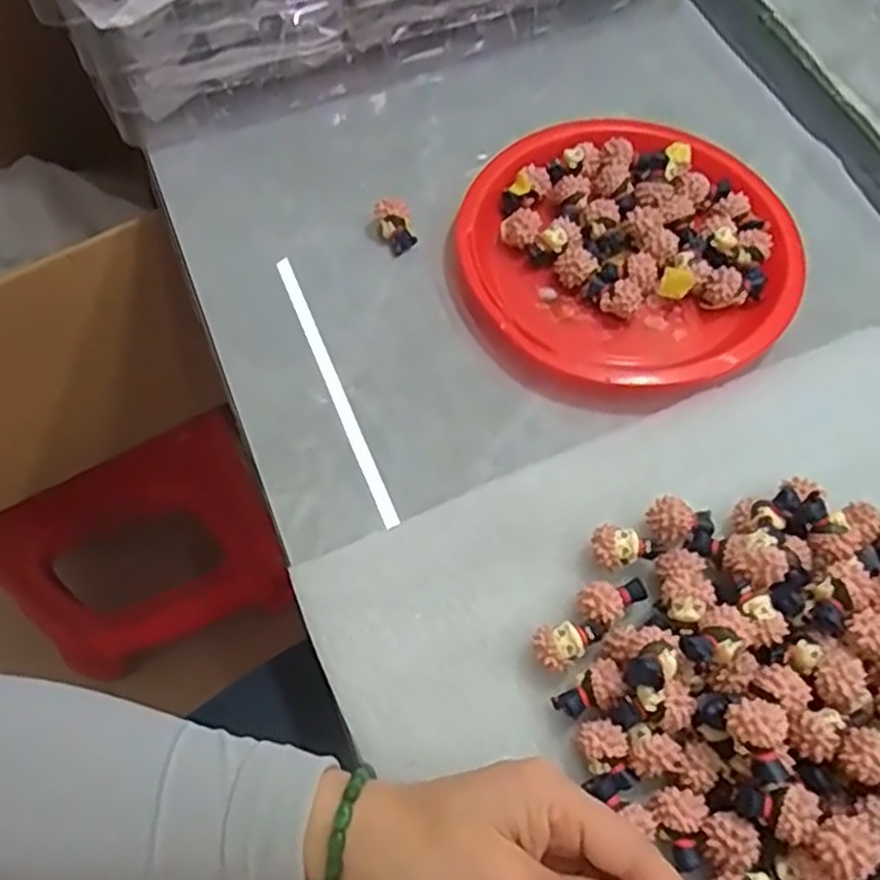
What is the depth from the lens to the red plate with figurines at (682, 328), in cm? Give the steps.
Opposite edges: (451, 256), (805, 256)
Actual size across the view: about 19.9 cm
Apparent size = 805 - 451 = 354 px
Focal length: about 770 px
Distance = focal length * actual size / apparent size = 770 * 19.9 / 354 = 43.3 cm
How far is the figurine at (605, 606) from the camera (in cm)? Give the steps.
Opposite edges: (585, 624), (641, 580)
Actual size across the view: about 3.2 cm
Apparent size = sqrt((641 - 585)^2 + (624 - 580)^2) = 71 px
Distance = focal length * actual size / apparent size = 770 * 3.2 / 71 = 34.7 cm
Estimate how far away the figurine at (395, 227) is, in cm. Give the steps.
Opposite edges: (383, 198), (404, 253)
Actual size across the view: about 3.3 cm
Apparent size = sqrt((404 - 383)^2 + (253 - 198)^2) = 59 px
Distance = focal length * actual size / apparent size = 770 * 3.3 / 59 = 43.1 cm
